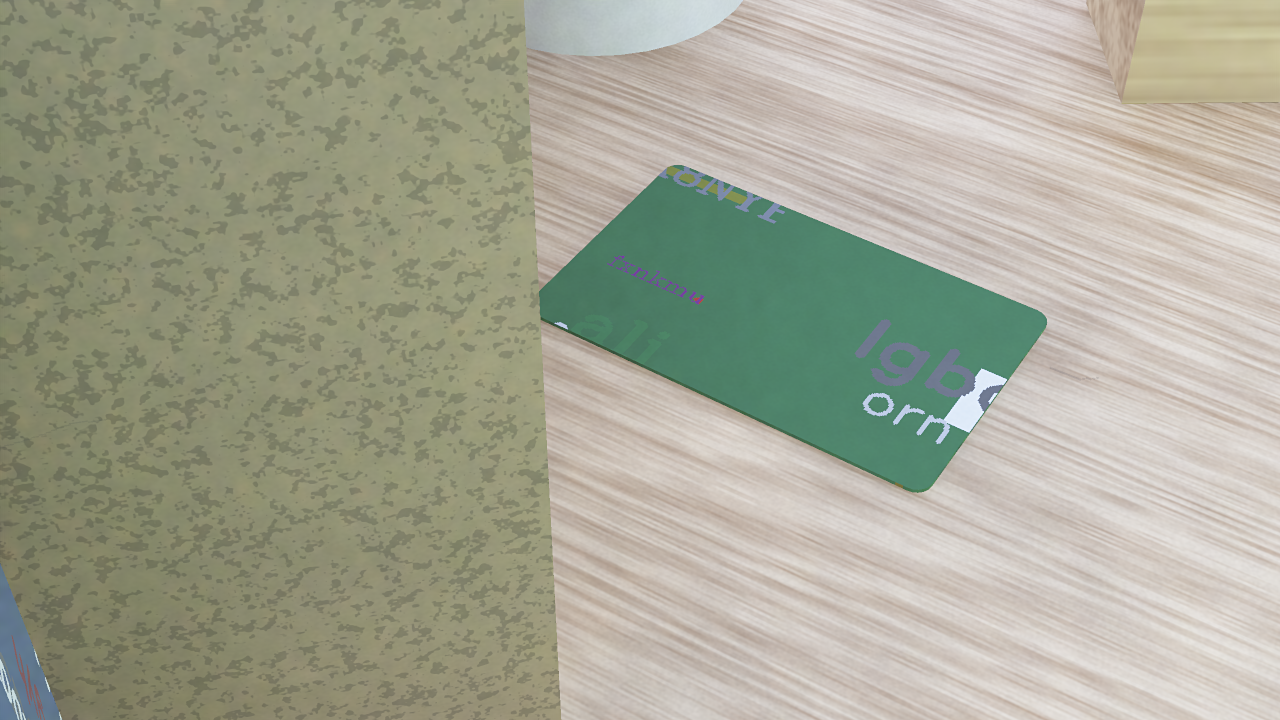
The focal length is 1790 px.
distance from camera to pixel (678, 353)? A rough figure will do. Looks like 34 centimeters.
How much farther away does the card @ (795, 324) sit than pixel (149, 111)? A rough figure will do. 16 centimeters.
What is the distance between pixel (1005, 666) and the card @ (795, 324), measured point to point? A rough figure will do. About 8 centimeters apart.
Say the depth of pixel (1005, 666). A rough figure will do. Looks like 29 centimeters.
Quick check: how far is pixel (1218, 481) from pixel (539, 171)? A rough figure will do. My estimate is 15 centimeters.
From this vantage point, how far off is pixel (769, 340)? A rough figure will do. It's 34 centimeters away.
